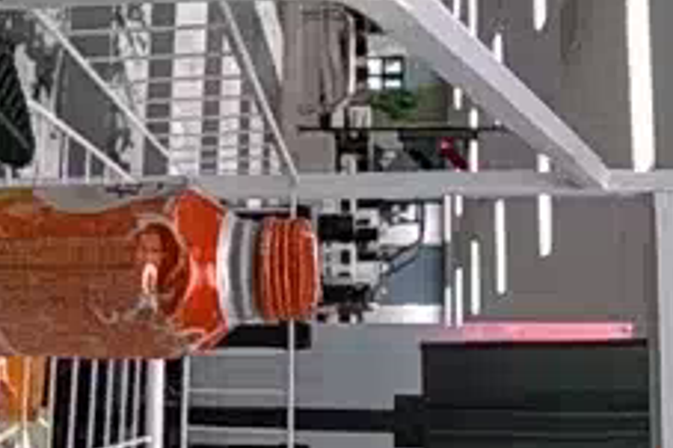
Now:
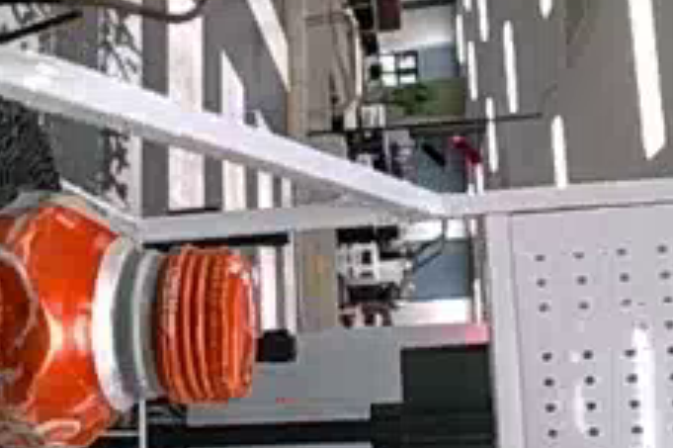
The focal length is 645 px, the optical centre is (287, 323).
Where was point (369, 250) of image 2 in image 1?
[347, 250]
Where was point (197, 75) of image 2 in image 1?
[200, 56]
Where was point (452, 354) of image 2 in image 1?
[470, 351]
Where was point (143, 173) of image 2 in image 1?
[145, 154]
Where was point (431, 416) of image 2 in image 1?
[449, 410]
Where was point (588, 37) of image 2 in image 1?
[581, 54]
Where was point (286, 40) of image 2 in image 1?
[282, 32]
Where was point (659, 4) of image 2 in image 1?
[656, 28]
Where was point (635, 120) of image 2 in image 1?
[625, 139]
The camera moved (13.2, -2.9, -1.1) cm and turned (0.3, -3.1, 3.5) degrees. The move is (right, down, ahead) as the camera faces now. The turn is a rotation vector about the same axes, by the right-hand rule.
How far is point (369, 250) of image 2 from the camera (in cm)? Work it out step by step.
Match in image 1: (347, 250)
Lens distortion: small
With the camera's turn undone = (347, 250) rotated by (-0.3, 3.1, -3.5) degrees = (378, 248)
Shift in x = 378 - 369 = 9 px, too small to triangulate
Estimated depth ≈ 835.5 cm
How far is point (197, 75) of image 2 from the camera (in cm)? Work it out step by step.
Match in image 1: (200, 56)
Lens distortion: small
With the camera's turn undone = (200, 56) rotated by (-0.3, 3.1, -3.5) degrees = (220, 66)
Shift in x = 220 - 197 = 23 px
Pixels from centre = 220 - 287 = -67 px
Depth = (focal length · move right - pixels from centre · move ahead) / shift = (645 · 13.2 - (-67) · (-1.1)) / 23 = (8514 - 73.7) / 23 = 8440.3 / 23 = 367.0 cm
